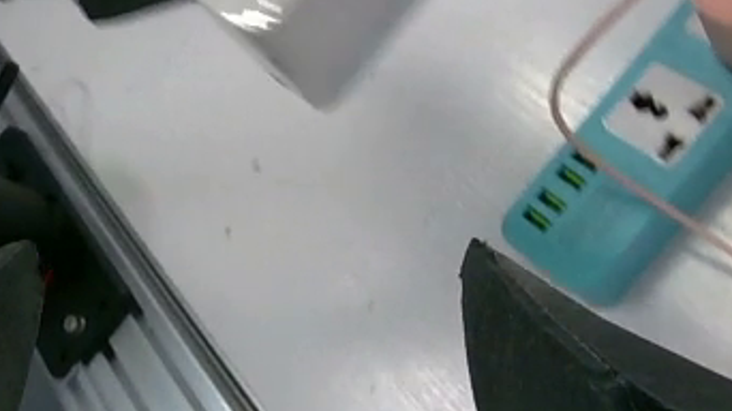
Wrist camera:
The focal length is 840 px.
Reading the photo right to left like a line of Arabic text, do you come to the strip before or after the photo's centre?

before

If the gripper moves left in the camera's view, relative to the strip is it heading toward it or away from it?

away from it

